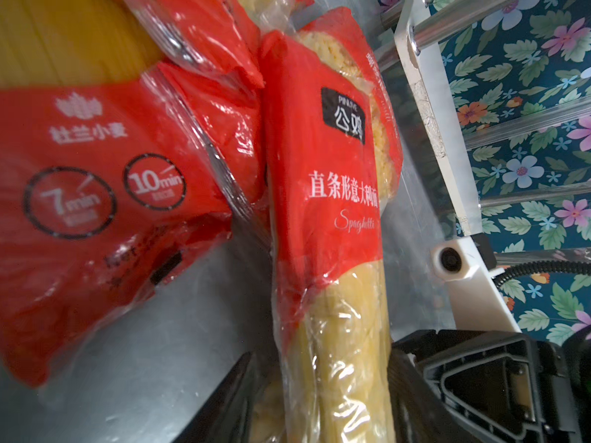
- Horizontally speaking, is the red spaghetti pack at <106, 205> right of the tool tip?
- no
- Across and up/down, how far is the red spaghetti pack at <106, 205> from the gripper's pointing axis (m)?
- The gripper should go 0.072m to the left and 0.056m up.
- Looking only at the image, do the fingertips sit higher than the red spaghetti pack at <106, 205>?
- No.
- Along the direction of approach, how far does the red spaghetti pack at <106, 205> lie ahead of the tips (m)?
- Looks like 0.016m.
